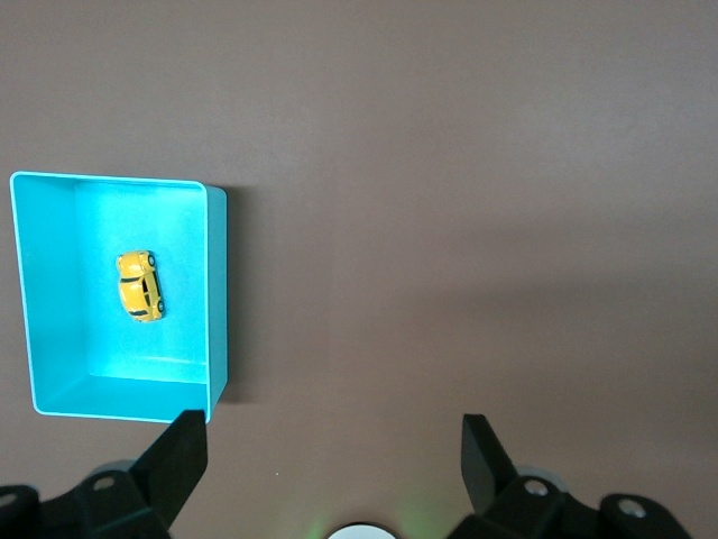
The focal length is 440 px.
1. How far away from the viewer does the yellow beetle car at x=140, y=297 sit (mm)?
roughly 610 mm
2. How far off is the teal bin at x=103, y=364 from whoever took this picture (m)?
roughly 0.671 m
